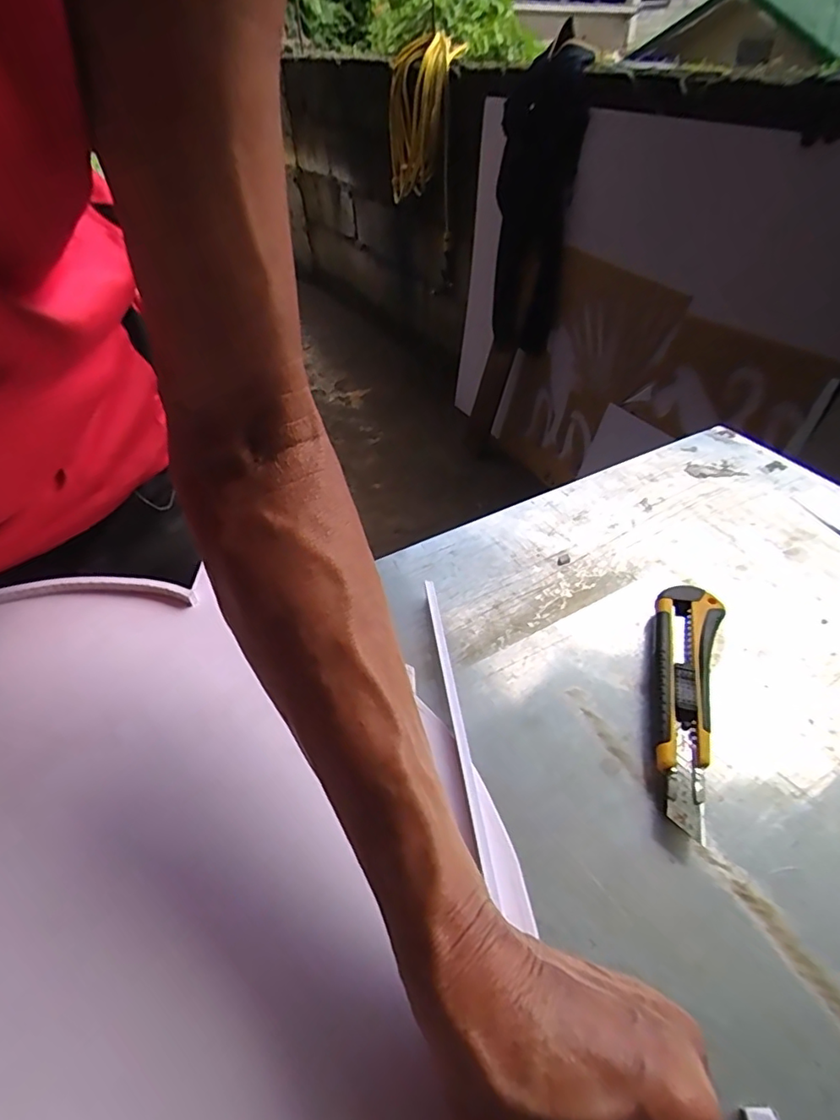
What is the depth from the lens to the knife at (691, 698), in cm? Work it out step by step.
Edge pixels: (692, 586), (672, 823)
Actual size across the line of sight: about 14.4 cm
Apparent size = sqrt((692 - 672)^2 + (823 - 586)^2) = 238 px
Focal length: about 560 px
Depth = focal length * actual size / apparent size = 560 * 14.4 / 238 = 33.9 cm
